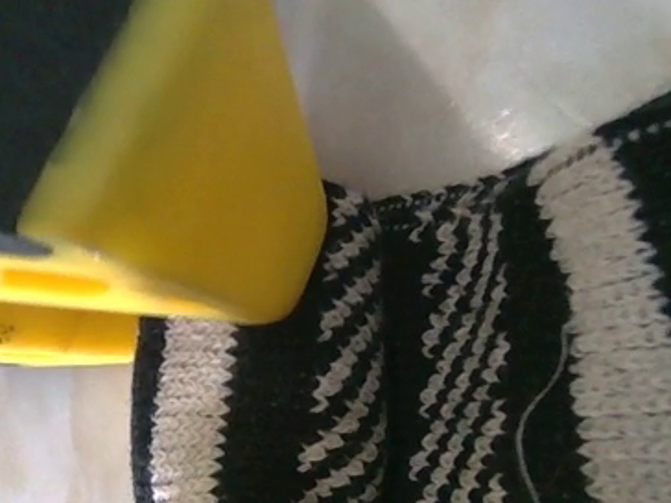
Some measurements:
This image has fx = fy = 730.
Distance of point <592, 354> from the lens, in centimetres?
around 7.9 cm
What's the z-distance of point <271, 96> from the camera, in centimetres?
around 6.9 cm
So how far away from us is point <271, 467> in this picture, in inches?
around 3.1 in
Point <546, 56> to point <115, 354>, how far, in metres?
around 0.077 m
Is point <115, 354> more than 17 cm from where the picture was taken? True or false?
false
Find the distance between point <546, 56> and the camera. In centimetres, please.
around 10.4 cm
